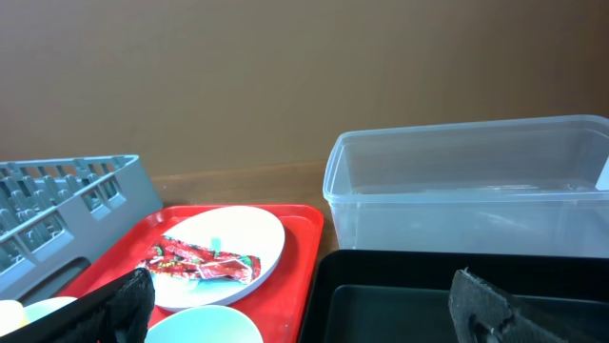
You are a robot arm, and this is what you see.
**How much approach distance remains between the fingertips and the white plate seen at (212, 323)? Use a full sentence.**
The approach-axis offset between the TCP and the white plate seen at (212, 323) is 11.3 cm.

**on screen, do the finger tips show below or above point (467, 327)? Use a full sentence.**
The finger tips appear above point (467, 327) in the photo.

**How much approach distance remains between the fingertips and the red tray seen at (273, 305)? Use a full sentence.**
The approach-axis offset between the TCP and the red tray seen at (273, 305) is 15.9 cm.

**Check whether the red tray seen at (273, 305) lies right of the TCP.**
nope

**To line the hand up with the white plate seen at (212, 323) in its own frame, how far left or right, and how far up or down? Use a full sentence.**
To line the gripper up with the white plate seen at (212, 323) in its own frame, it should move 7.7 cm to the left and 15.7 cm down.

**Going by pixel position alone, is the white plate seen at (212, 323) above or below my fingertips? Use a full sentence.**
In the camera image, the white plate seen at (212, 323) is below the fingertips.

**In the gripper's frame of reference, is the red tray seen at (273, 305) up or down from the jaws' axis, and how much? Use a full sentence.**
The up/down offset of the red tray seen at (273, 305) from the tool axis, in the gripper's frame, is 18.6 cm down.

